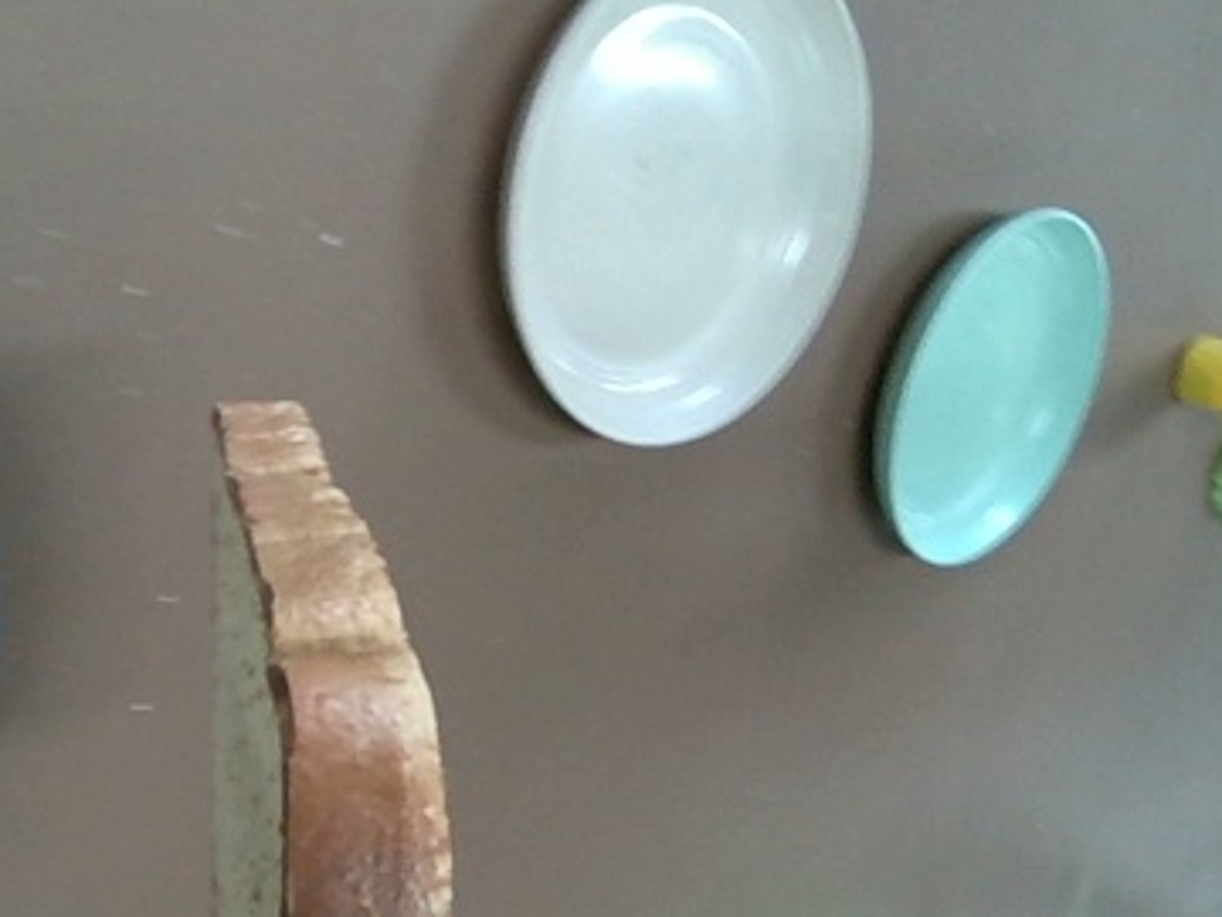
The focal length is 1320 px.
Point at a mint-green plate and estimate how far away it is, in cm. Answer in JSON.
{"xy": [986, 399], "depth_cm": 74.7}
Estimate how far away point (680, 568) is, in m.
0.636
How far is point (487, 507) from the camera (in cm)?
53.9
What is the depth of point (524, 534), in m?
0.560
